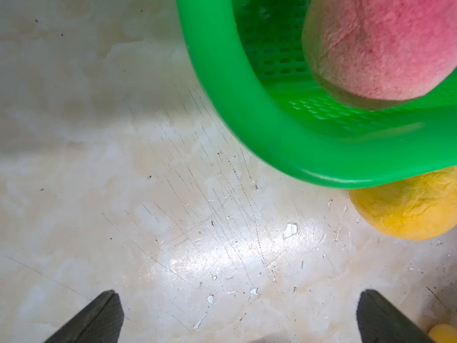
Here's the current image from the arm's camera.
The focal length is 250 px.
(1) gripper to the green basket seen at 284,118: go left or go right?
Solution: Right.
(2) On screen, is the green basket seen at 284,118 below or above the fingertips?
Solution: Above.
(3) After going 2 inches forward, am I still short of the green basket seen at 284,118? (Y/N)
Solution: N.
